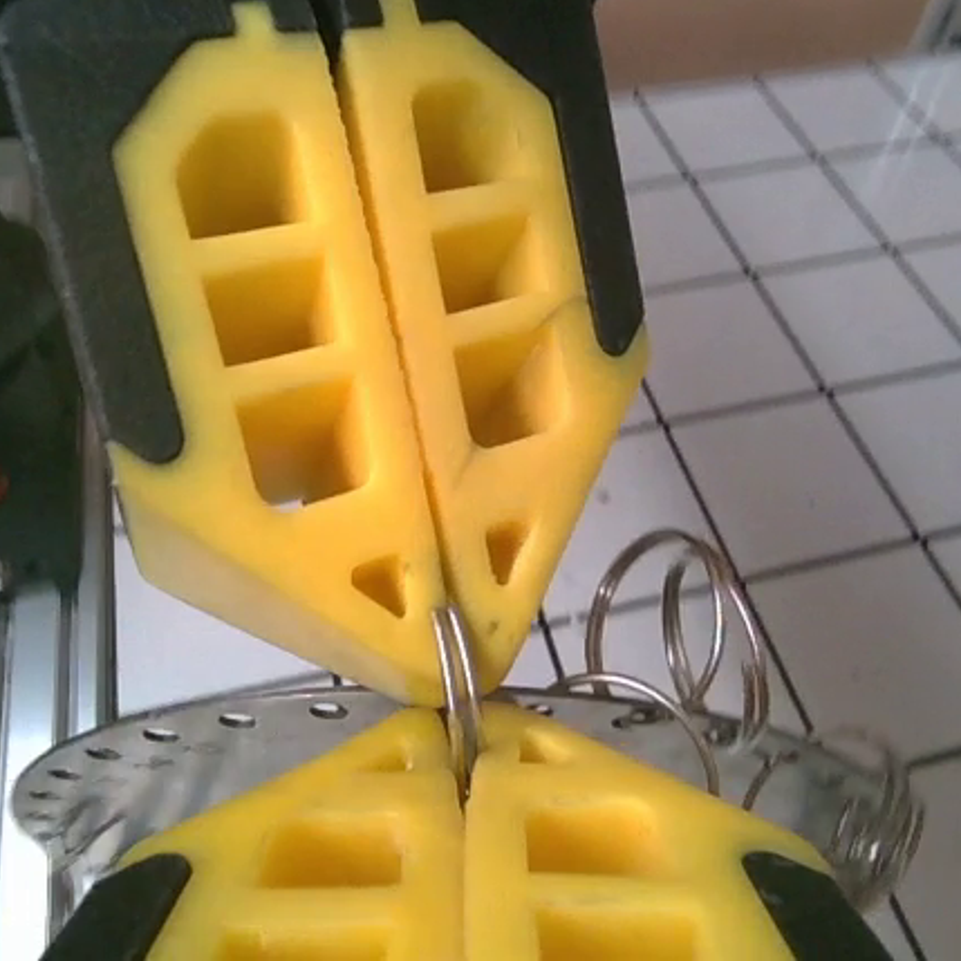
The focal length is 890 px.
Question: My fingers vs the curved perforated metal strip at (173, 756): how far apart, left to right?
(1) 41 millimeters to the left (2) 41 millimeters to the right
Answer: 1

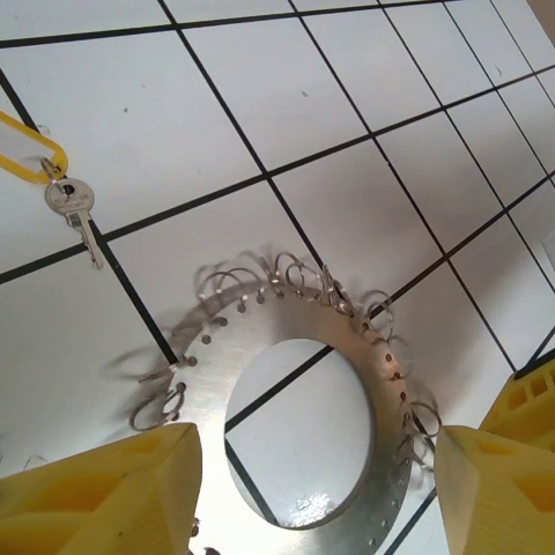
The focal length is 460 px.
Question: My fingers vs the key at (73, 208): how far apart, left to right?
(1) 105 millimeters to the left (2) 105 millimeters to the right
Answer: 1

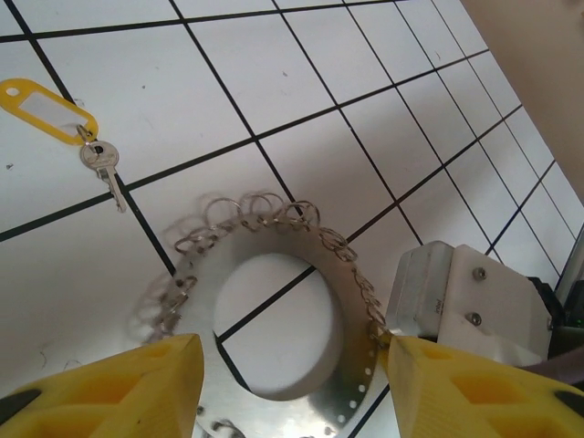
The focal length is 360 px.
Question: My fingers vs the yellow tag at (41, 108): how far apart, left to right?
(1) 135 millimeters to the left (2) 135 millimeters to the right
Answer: 1

